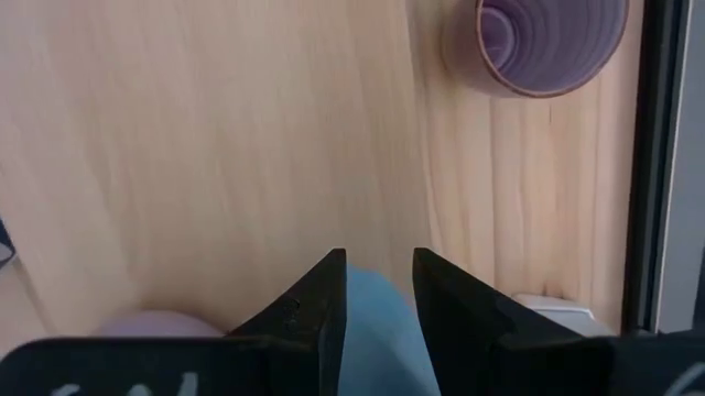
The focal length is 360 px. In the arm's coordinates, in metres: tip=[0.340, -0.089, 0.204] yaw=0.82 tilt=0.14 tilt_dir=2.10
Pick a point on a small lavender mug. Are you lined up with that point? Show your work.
Small lavender mug: pixel (527, 47)
Where the gripper would land: (366, 210)
Error right in the image ~ 0.129 m
Error up in the image ~ 0.095 m
Image right, in the arm's axes = (cos(yaw), sin(yaw)) = (cos(0.82), sin(0.82)) = (0.682, 0.731)
Image up, in the arm's axes = (-sin(yaw), cos(yaw)) = (-0.731, 0.682)
Move = error right * image right + error up * image up = 0.129 * (0.682, 0.731) + 0.095 * (-0.731, 0.682) = (0.019, 0.159) m
Target = tip + move = (0.340, -0.089) + (0.019, 0.159) = (0.359, 0.070) m
Distance to move = sqrt(0.019**2 + 0.159**2) = 0.160 m
Lined up (within 0.02 m)? 0.160 >= 0.02, so no
